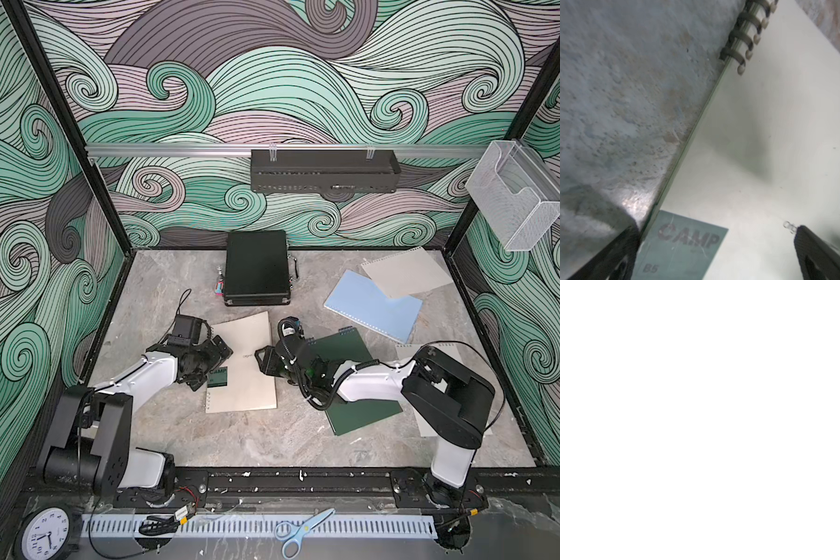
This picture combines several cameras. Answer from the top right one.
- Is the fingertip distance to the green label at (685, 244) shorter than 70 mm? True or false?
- True
